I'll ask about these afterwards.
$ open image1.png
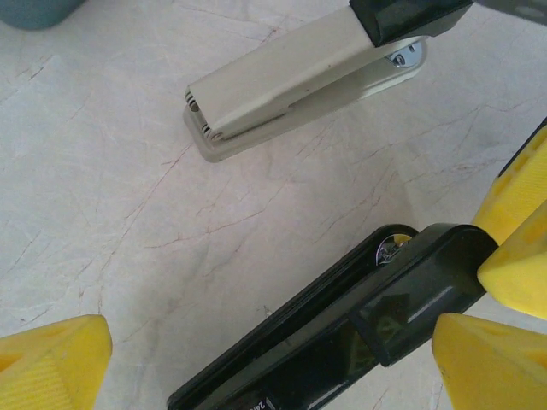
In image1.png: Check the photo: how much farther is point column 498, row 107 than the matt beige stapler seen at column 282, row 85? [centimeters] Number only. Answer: 7.4
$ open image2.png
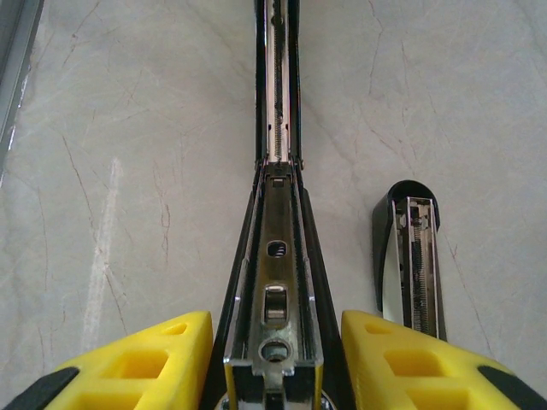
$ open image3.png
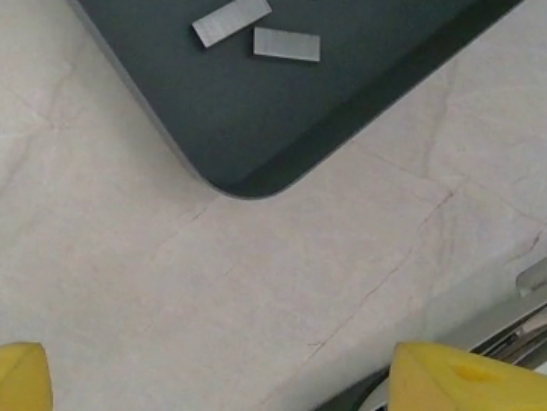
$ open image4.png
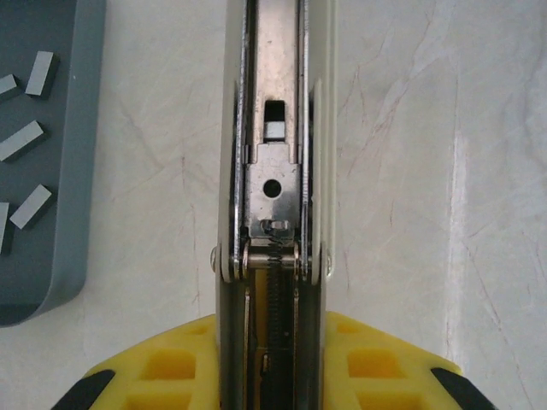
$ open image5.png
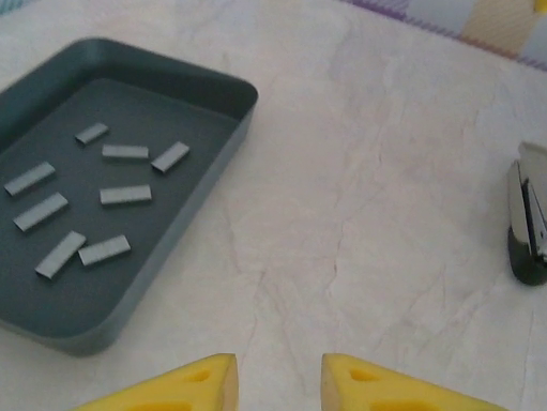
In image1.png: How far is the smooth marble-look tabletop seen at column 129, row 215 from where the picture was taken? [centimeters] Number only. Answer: 16.2
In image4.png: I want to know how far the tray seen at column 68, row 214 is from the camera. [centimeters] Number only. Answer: 21.0
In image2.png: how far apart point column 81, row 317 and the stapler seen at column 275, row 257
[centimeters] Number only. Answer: 12.9
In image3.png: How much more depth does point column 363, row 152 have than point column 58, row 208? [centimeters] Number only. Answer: 5.1
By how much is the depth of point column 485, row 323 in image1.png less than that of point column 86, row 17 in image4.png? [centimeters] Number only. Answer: 15.3
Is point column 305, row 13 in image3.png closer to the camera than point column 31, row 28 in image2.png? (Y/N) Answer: N
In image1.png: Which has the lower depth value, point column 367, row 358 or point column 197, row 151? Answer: point column 367, row 358
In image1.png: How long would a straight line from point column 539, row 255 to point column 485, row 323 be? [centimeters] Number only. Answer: 3.2
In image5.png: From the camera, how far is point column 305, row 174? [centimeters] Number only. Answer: 37.5
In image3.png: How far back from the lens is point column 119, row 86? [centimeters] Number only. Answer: 25.3
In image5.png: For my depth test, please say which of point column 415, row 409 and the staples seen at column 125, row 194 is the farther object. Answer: staples seen at column 125, row 194
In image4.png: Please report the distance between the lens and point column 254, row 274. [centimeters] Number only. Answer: 7.4
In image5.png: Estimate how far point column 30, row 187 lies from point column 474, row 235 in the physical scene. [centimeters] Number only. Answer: 35.8
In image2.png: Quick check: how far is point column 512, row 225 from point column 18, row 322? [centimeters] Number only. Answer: 27.5
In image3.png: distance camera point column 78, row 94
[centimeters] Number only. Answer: 24.7
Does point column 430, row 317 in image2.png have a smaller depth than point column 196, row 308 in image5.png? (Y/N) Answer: Y
